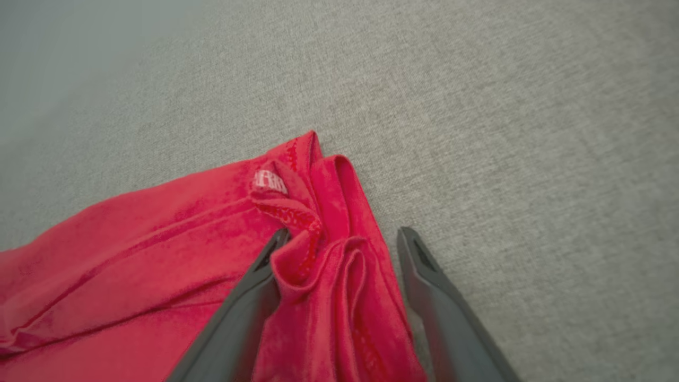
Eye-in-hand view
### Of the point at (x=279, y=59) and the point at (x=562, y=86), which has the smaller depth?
the point at (x=562, y=86)

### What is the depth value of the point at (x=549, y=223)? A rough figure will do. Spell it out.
eight centimetres

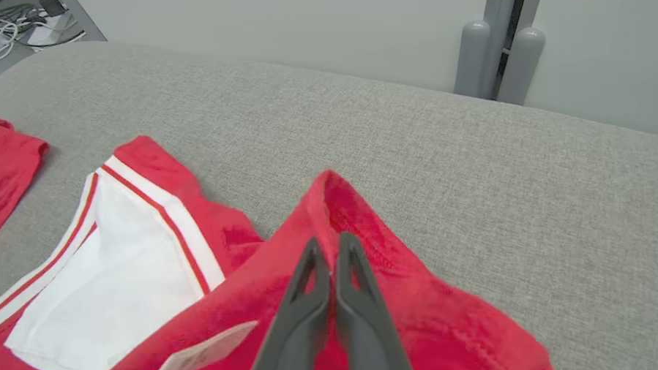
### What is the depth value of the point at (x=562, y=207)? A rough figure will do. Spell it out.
twenty centimetres

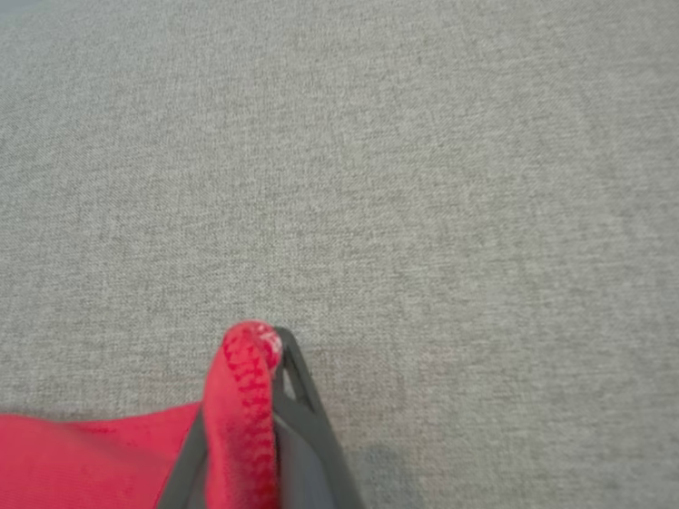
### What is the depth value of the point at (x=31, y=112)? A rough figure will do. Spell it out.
eighteen centimetres

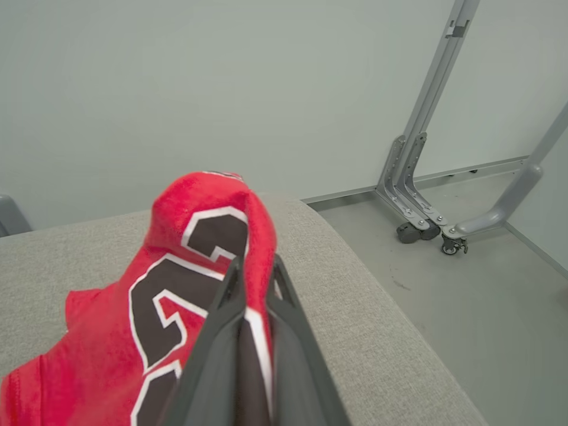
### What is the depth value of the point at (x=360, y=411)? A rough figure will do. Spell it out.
eighteen centimetres

